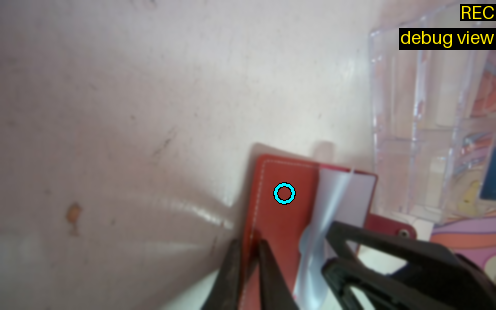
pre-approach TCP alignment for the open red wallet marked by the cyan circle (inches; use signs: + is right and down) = [0.8, -0.9]
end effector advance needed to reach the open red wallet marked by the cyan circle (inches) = 0.8
